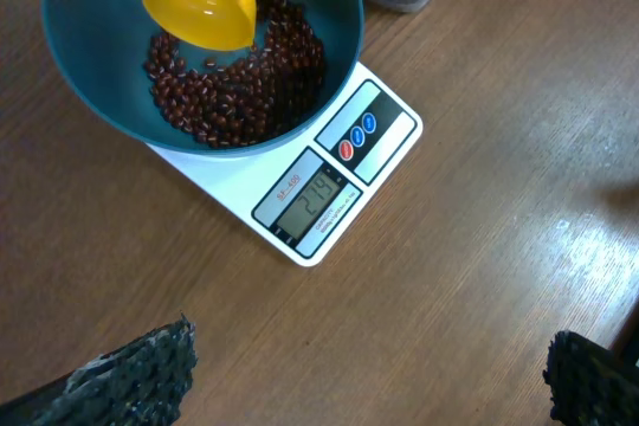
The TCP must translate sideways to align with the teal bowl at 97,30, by 6.9 inches to the left.
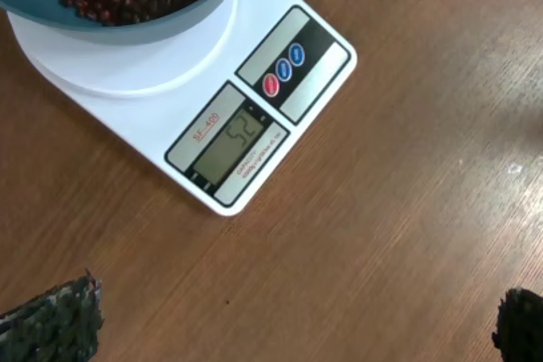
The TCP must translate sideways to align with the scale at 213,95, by 2.4 inches to the left.
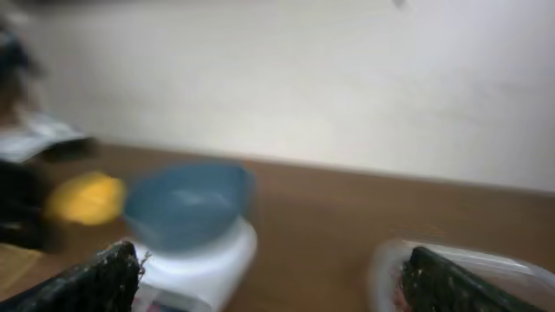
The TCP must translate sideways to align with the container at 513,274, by 11.5 inches to the right.
